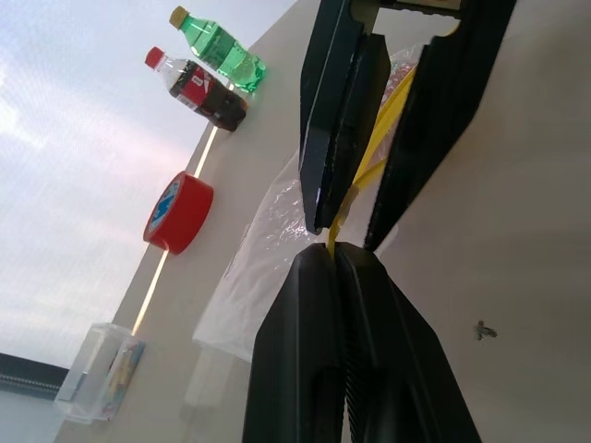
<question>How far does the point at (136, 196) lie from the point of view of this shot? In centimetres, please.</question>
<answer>The point at (136, 196) sits about 86.3 cm away.</answer>
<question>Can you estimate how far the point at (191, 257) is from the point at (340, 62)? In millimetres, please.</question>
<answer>Roughly 430 mm in a straight line.</answer>
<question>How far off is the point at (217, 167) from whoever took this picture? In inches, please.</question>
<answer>About 23.3 in from the camera.</answer>
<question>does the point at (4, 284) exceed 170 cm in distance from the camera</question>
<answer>No.</answer>
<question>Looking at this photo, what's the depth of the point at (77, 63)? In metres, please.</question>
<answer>It's roughly 0.772 m from the lens.</answer>
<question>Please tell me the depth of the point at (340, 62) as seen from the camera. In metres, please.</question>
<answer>Maybe 0.092 m.</answer>
